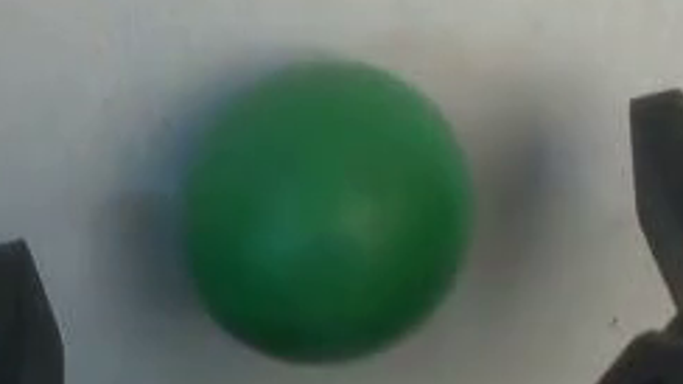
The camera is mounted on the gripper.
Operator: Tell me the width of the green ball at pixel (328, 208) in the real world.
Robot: Probably around 1.5 inches.
